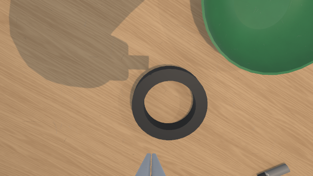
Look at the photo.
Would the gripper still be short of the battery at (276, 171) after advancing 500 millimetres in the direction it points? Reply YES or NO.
NO
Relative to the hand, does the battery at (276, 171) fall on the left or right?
right
